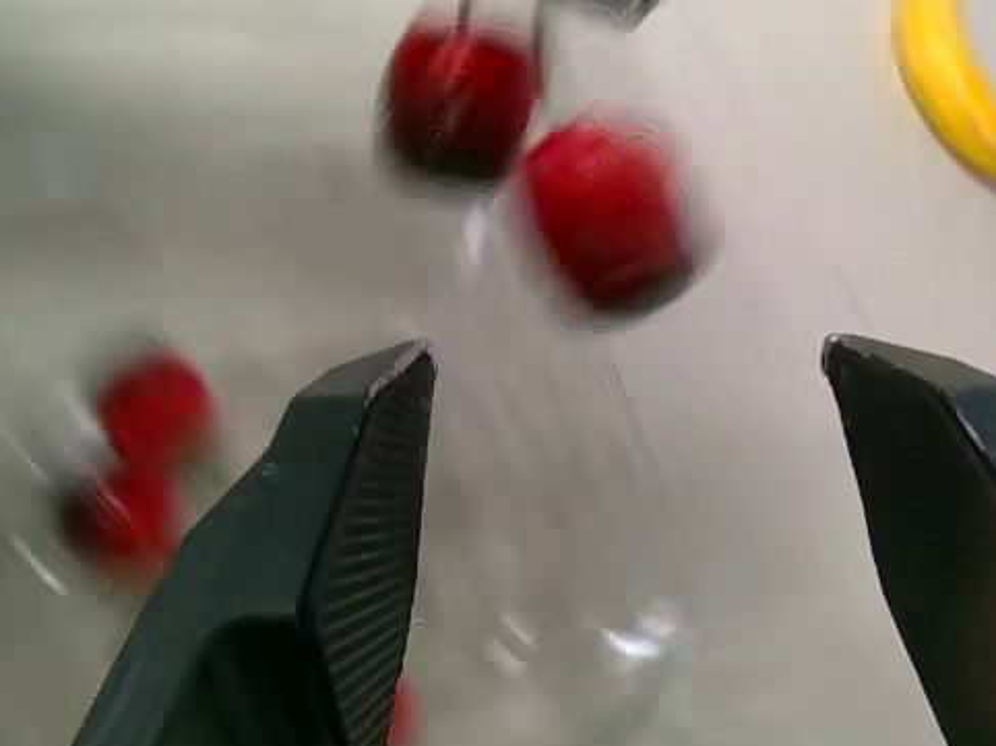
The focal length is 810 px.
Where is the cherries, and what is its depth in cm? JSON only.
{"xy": [606, 213], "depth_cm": 11.8}
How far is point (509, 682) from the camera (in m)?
0.227
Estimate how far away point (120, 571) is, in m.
0.206
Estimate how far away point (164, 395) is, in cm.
22.0
